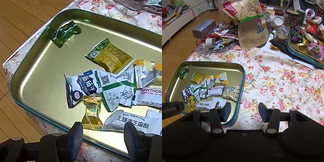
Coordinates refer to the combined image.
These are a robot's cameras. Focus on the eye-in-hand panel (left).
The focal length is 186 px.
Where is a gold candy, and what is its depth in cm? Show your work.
Position in the image: (92, 112)
Endpoints: (91, 96), (91, 130)
Size in the image = 130 - 96 = 34 px
Actual size ~ 4.9 cm
Distance from the camera = focal length * actual size / size in the image = 186 * 4.9 / 34 = 26.8 cm
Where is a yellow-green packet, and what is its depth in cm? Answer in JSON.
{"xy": [110, 56], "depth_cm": 30.0}
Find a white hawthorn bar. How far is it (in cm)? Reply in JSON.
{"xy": [153, 98], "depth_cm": 26.6}
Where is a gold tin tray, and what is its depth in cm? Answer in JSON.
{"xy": [42, 60], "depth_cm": 31.6}
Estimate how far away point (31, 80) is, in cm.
30.0
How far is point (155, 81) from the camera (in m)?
0.28
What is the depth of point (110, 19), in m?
0.32
